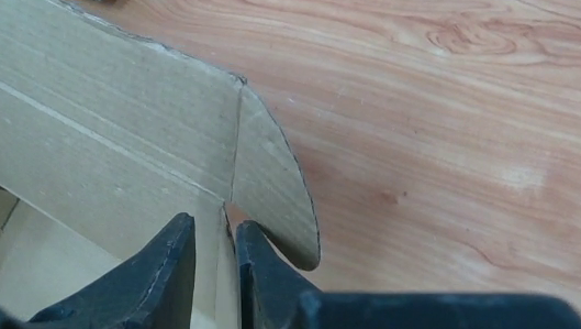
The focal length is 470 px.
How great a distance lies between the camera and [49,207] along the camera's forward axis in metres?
0.224

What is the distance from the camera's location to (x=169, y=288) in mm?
95

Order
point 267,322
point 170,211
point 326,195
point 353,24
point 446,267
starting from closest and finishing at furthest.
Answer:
1. point 267,322
2. point 170,211
3. point 446,267
4. point 326,195
5. point 353,24

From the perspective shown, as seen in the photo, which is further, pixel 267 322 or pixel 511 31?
pixel 511 31

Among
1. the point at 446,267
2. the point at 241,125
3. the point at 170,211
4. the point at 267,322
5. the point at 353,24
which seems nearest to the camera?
the point at 267,322

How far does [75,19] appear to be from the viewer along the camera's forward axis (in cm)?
14.1

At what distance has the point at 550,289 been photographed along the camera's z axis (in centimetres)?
24.1

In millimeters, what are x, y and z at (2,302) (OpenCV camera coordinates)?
(-194, 93, 295)

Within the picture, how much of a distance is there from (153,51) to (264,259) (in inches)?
2.77

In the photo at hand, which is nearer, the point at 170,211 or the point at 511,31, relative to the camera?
the point at 170,211

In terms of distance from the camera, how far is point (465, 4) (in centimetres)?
28.4

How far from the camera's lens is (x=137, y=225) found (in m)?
0.189

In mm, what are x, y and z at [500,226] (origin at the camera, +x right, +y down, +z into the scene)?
(105, 31, 252)

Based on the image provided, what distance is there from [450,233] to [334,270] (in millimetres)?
63

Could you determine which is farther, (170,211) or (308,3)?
(308,3)

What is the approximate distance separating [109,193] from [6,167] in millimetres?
79

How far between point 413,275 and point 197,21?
0.211 meters

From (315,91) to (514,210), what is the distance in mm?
124

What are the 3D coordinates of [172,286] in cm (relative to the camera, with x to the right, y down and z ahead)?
(-2.6, 2.7, 10.0)

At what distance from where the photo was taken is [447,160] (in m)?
0.265

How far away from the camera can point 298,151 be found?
0.282 m

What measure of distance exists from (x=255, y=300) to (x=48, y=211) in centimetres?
18.1

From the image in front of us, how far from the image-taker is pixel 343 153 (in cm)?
27.7
